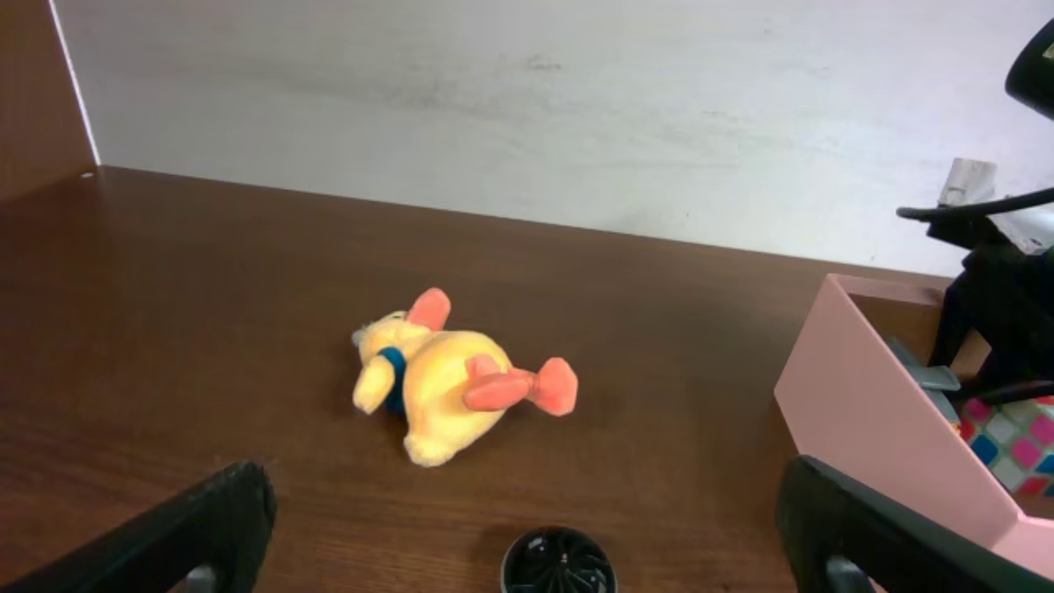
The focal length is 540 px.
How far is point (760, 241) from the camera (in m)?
0.615
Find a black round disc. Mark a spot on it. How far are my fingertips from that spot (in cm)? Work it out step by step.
Where the fingertips would meet: pixel (519, 486), depth ≈ 9.5 cm
Black round disc: pixel (554, 560), depth ≈ 24.2 cm
Ahead = object depth − fingertip depth = 24.2 − 9.5 = 14.7 cm
Right of the fingertips ≈ 1.4 cm
Down from the fingertips ≈ 8.6 cm
Total distance = √(ahead² + right² + down²) = √(14.7² + 1.4² + 8.6²) = 17.1 cm
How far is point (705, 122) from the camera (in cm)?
55.1
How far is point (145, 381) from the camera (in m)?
0.341
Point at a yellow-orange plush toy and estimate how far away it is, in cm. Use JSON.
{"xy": [440, 376], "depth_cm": 29.8}
